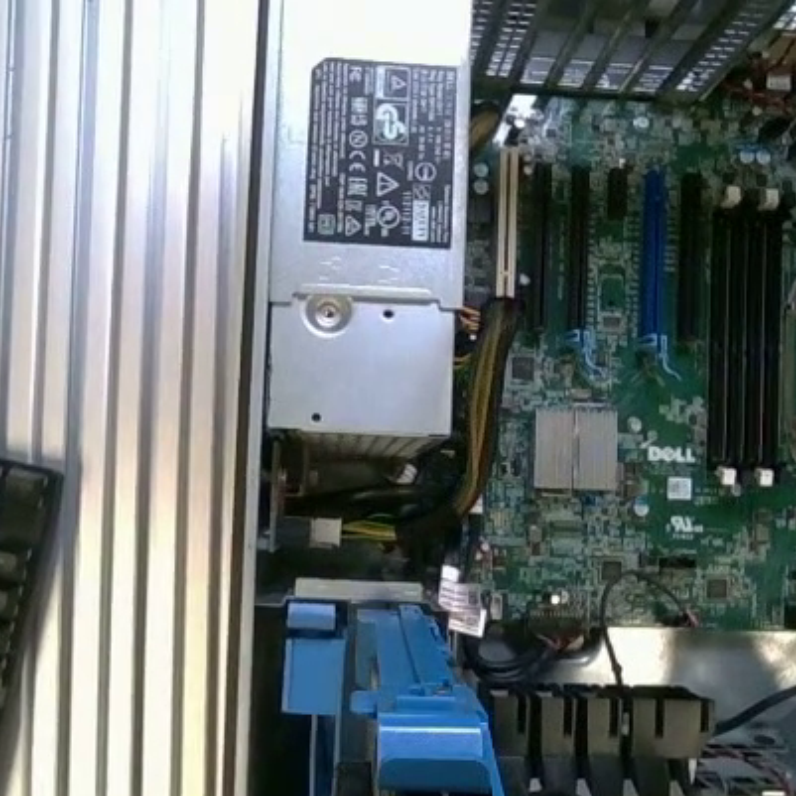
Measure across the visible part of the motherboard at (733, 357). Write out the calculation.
True size: about 28.8 cm
Opposite edges: (733, 90), (733, 628)
Apparent size = 628 - 90 = 538 px
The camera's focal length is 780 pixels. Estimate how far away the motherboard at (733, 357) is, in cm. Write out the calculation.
Depth = focal length * true size / apparent size = 780 * 28.8 / 538 = 41.8 cm
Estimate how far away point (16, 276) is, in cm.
42.1
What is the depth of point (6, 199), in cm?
42.1
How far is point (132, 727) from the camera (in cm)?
42.2
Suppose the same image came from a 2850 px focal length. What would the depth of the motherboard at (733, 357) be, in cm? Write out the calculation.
Depth = focal length * true size / apparent size = 2850 * 28.8 / 538 = 152.6 cm
